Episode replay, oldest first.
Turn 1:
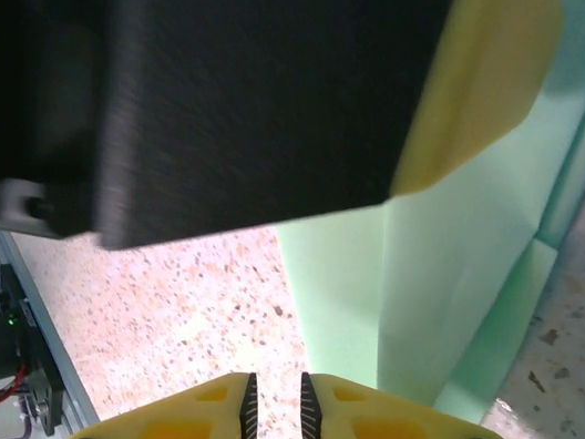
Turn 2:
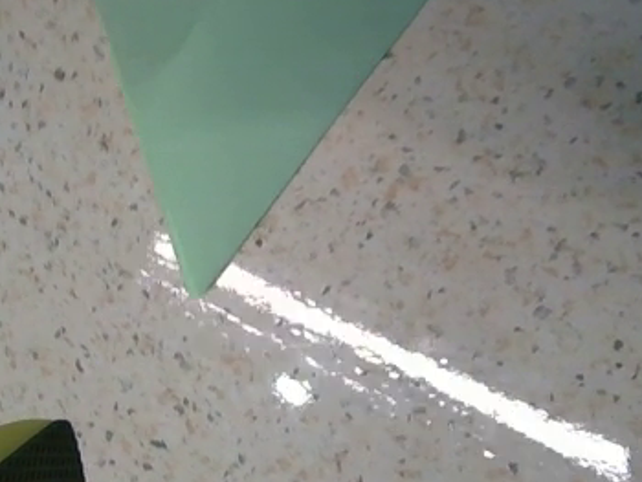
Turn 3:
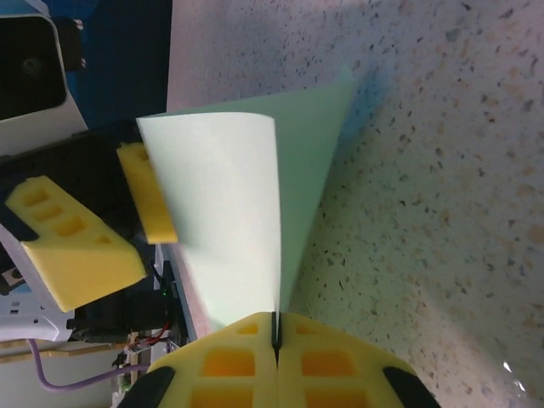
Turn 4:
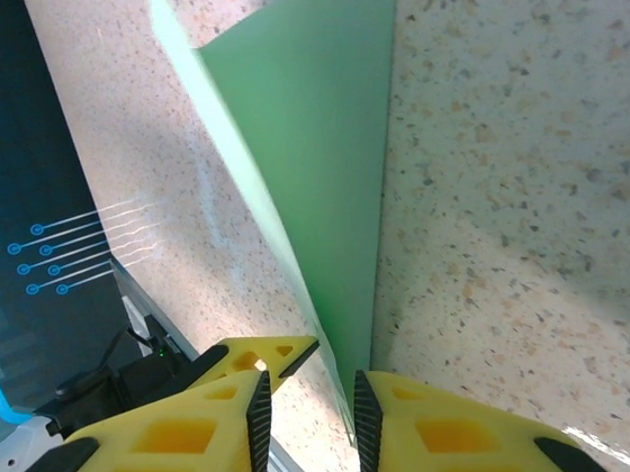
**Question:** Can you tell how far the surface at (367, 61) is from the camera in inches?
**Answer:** 4.8

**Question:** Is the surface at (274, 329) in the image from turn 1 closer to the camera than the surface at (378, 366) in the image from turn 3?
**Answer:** no

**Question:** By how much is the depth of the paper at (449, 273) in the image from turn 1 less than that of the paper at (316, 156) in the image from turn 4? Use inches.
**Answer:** 1.9

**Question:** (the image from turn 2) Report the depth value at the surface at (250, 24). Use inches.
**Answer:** 7.0

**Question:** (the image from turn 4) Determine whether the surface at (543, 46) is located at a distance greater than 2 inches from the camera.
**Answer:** yes

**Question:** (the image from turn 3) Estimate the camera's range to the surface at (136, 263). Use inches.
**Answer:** 4.9

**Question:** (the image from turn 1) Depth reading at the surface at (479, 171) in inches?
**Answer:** 3.7

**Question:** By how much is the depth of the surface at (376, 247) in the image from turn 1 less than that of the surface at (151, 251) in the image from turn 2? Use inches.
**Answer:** 3.6

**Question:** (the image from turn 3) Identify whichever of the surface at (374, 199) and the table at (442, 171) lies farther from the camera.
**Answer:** surface at (374, 199)

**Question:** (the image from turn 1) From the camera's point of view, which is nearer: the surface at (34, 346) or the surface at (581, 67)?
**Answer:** surface at (581, 67)

